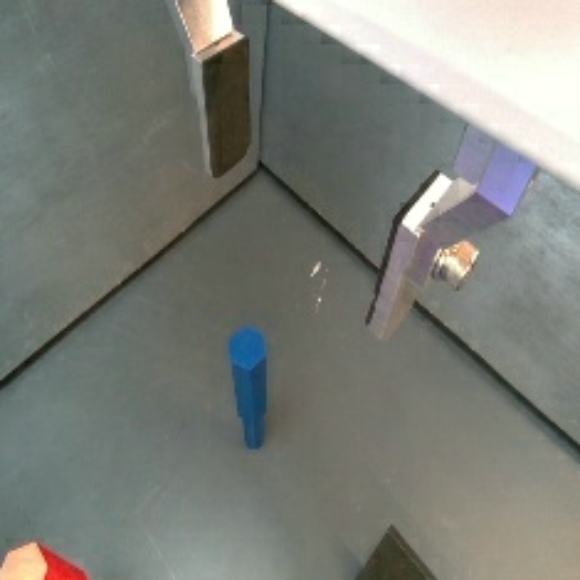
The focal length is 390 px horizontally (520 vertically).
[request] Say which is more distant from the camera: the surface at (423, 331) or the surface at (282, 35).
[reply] the surface at (282, 35)
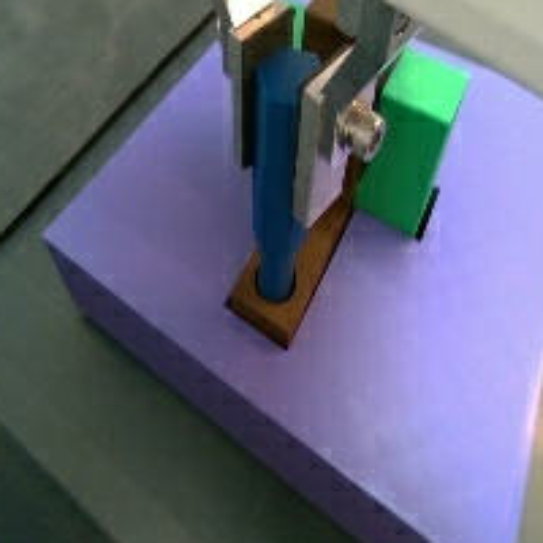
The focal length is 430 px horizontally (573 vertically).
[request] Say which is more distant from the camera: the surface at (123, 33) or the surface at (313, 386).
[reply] the surface at (123, 33)
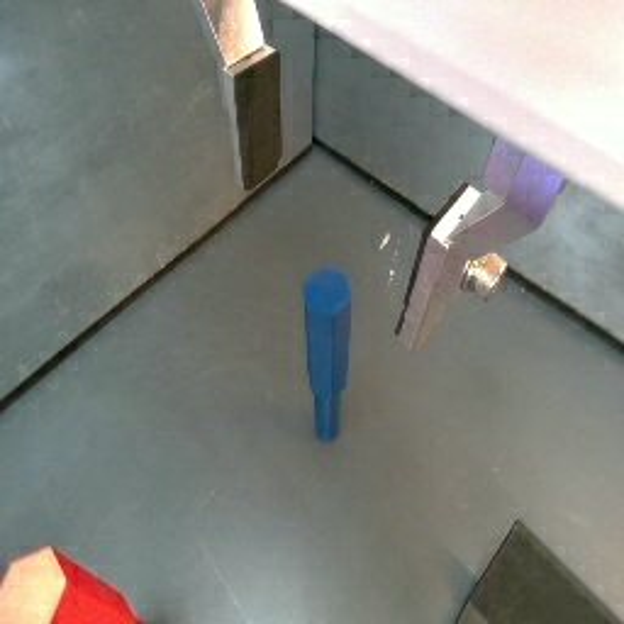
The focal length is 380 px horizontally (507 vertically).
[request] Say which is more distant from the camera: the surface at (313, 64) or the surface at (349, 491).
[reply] the surface at (313, 64)
